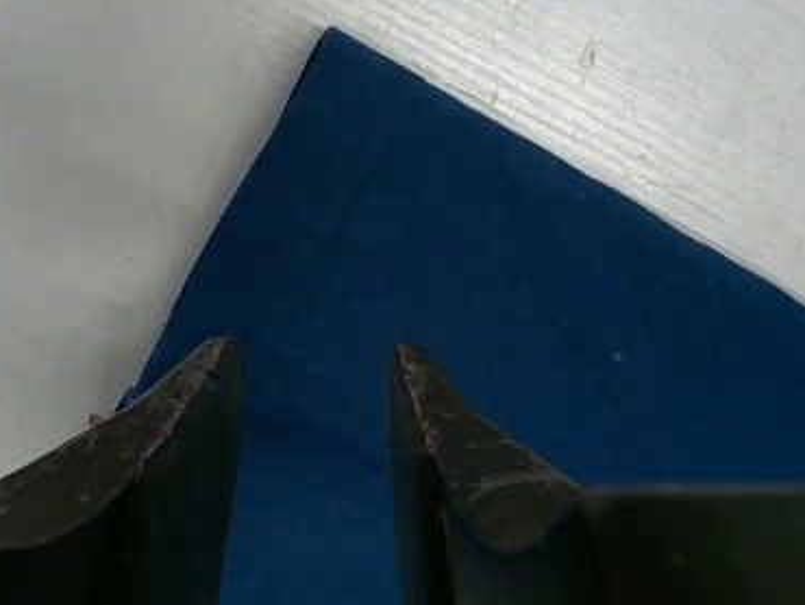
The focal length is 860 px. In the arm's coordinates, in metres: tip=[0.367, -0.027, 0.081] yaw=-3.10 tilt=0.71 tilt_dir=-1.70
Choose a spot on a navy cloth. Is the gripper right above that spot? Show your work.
Navy cloth: at (390, 218)
Spot straight below the gripper: (286, 284)
Error right in the picture ≈ 0.026 m
Error up in the picture ≈ 0.016 m
Picture right, in the arm's axes = (cos(yaw), sin(yaw)) = (cos(-3.10), sin(-3.10)) = (-0.999, -0.042)
Picture up, in the arm's axes = (-sin(yaw), cos(yaw)) = (0.042, -0.999)
Move = error right · picture right + error up · picture up = 0.026 · (-0.999, -0.042) + 0.016 · (0.042, -0.999) = (-0.025, -0.017) m
Goal = tip + move = (0.367, -0.027) + (-0.025, -0.017) = (0.342, -0.044) m
Distance to move = √((-0.025)² + (-0.017)²) = 0.030 m
Lined up (within 0.02 m)? 0.030 ≥ 0.02, so no
